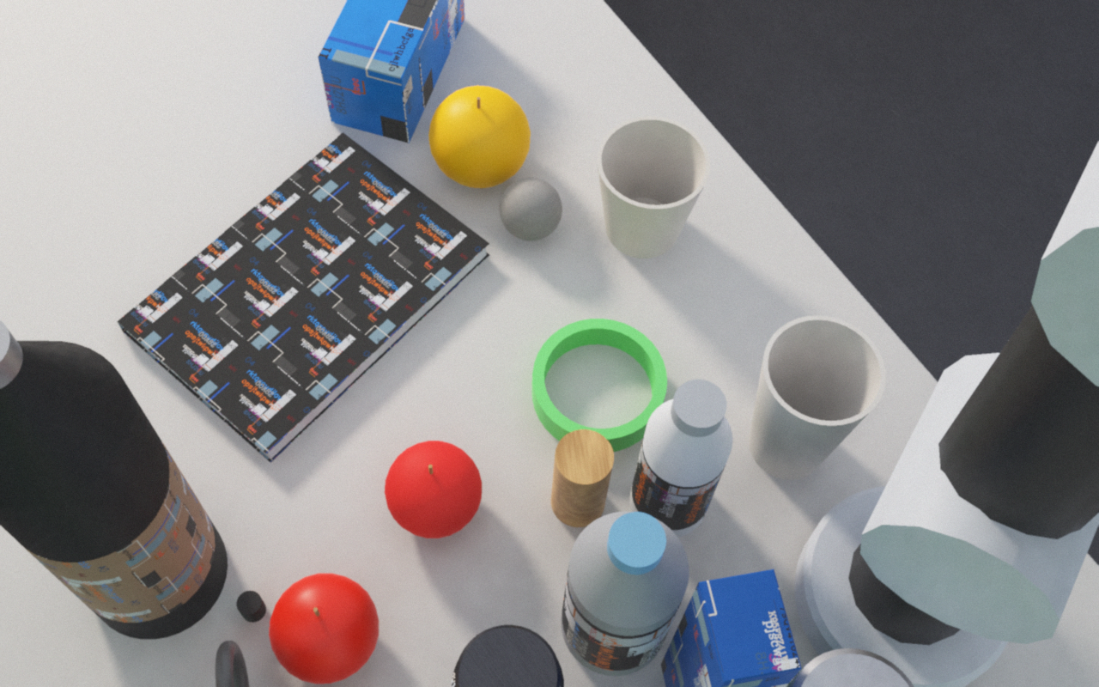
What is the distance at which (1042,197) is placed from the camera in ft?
5.77

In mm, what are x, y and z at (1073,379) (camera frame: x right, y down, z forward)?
(199, 14, 469)

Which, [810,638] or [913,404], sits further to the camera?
[913,404]

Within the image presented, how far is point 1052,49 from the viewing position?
1.89m

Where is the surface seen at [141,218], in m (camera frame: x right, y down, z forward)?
(-0.303, -0.093, 0.916)

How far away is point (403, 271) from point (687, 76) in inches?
42.03

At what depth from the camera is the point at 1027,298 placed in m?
1.68

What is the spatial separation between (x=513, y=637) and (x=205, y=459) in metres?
0.29

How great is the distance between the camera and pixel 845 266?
5.563 ft

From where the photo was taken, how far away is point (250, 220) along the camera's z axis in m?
0.90

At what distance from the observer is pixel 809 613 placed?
764 mm

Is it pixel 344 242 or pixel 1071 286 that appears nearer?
pixel 1071 286

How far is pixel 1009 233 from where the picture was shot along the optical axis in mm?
1730

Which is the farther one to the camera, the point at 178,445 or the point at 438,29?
the point at 438,29

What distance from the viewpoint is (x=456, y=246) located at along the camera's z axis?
0.89 meters

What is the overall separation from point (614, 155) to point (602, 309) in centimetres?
11.1

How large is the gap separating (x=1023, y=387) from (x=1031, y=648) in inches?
13.86

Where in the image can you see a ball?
[531, 209]
